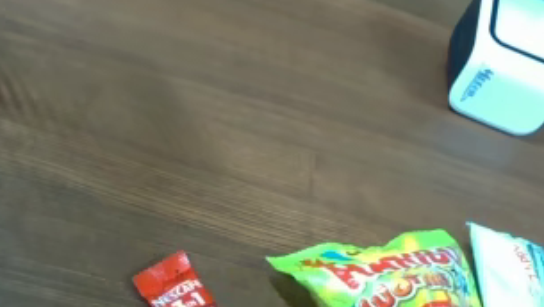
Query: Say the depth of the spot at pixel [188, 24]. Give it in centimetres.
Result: 50.5 cm
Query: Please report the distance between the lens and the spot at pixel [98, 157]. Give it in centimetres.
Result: 36.3 cm
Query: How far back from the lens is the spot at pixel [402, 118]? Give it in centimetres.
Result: 51.1 cm
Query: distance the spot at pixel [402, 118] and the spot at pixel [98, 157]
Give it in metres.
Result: 0.267 m
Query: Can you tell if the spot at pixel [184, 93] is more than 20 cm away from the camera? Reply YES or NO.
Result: YES
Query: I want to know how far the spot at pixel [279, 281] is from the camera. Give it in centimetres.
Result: 34.5 cm
